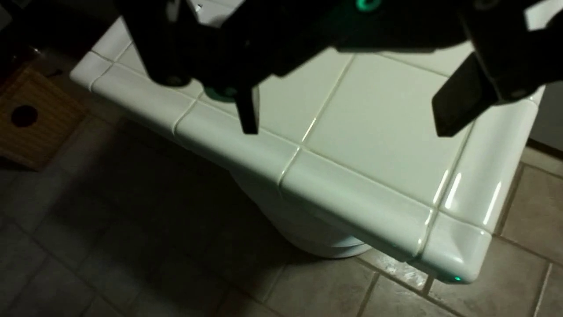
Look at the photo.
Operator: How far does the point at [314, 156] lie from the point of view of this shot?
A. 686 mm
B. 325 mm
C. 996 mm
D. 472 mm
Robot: B
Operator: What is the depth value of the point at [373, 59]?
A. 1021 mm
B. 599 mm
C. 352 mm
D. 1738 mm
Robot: C
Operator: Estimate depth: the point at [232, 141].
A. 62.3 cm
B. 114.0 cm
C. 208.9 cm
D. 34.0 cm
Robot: D
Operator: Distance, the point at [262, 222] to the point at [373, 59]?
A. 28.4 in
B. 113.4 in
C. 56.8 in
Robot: A
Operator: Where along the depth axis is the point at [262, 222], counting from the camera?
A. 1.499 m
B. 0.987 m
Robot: B
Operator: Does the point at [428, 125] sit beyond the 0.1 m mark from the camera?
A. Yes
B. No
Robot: A
